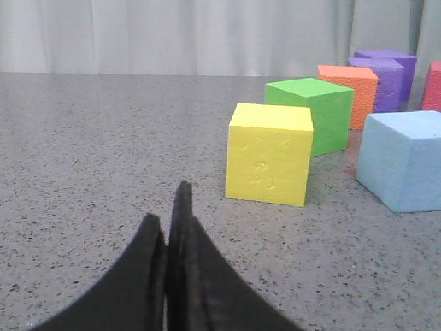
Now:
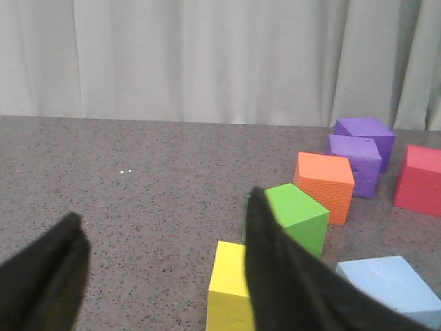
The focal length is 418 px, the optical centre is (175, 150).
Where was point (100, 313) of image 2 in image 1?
[113, 181]
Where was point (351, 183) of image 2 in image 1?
[375, 80]
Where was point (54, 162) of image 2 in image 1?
[66, 98]
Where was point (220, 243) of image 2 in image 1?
[239, 104]
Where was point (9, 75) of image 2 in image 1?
[24, 30]
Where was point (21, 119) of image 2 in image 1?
[35, 75]
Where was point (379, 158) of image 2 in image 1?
[401, 67]
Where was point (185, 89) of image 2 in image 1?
[198, 40]
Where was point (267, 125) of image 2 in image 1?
[282, 76]
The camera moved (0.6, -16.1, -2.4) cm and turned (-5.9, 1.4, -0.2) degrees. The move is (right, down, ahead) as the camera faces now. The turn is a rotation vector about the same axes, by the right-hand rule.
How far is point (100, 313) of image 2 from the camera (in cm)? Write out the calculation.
Same point in image 1: (113, 181)
Lens distortion: small
Corrected for the turn = (113, 181) rotated by (5.9, -1.4, 0.2) degrees = (103, 138)
Shift in y = 138 − 313 = -175 px
Pixels from centre = 138 − 150 = -12 px
Depth = (focal length × move down − pixels from centre × move ahead) / shift = (418 × (-16.1) − (-12) × (-2.4)) / (-175) = (-6729.8 − 28.8) / (-175) = -6758.6 / (-175) = 38.6 cm
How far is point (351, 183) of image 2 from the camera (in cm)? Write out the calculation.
Same point in image 1: (375, 80)
Lens distortion: small
Corrected for the turn = (375, 80) rotated by (5.9, -1.4, 0.2) degrees = (367, 37)
Shift in y = 37 − 183 = -146 px
Pixels from centre = 37 − 150 = -113 px
Depth = (focal length × move down − pixels from centre × move ahead) / shift = (418 × (-16.1) − (-113) × (-2.4)) / (-146) = (-6729.8 − 271.2) / (-146) = -7001 / (-146) = 48.0 cm
